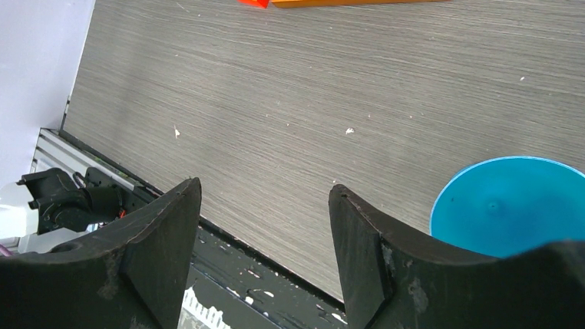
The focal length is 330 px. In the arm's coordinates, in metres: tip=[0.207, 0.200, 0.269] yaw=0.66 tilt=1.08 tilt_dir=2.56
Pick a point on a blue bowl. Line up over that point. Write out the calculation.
Blue bowl: at (513, 205)
Where the gripper would land: (385, 187)
Gap right in the image ≈ 0.115 m
Gap up in the image ≈ -0.015 m
Image right, in the arm's axes = (cos(yaw), sin(yaw)) = (cos(0.66), sin(0.66)) = (0.790, 0.613)
Image up, in the arm's axes = (-sin(yaw), cos(yaw)) = (-0.613, 0.790)
Move = gap right × image right + gap up × image up = 0.115 × (0.790, 0.613) + (-0.015) × (-0.613, 0.790) = (0.100, 0.059) m
New position = tip + move = (0.207, 0.200) + (0.100, 0.059) = (0.307, 0.259) m
Length of the move = √(0.100² + 0.059²) = 0.116 m
Lined up to begin with (within 0.02 m)? 0.116 ≥ 0.02, so no
